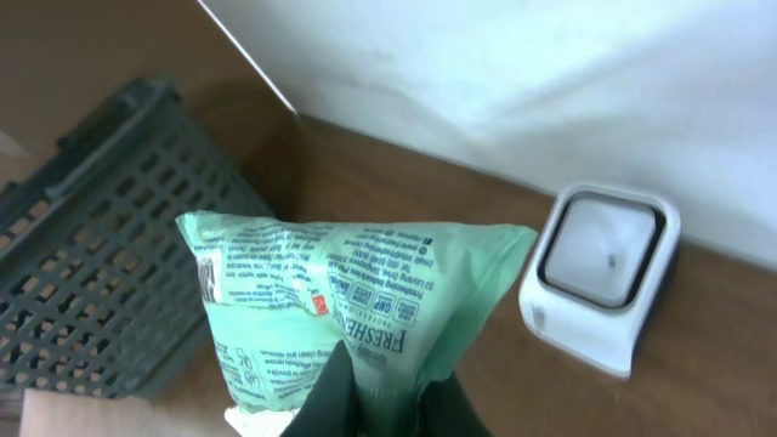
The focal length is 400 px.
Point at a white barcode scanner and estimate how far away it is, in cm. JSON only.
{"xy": [597, 279], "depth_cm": 28.8}
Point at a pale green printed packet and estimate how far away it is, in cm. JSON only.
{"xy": [346, 308], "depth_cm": 8.3}
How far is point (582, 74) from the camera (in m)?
0.291
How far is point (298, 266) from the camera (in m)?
0.099
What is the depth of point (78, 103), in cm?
70.4
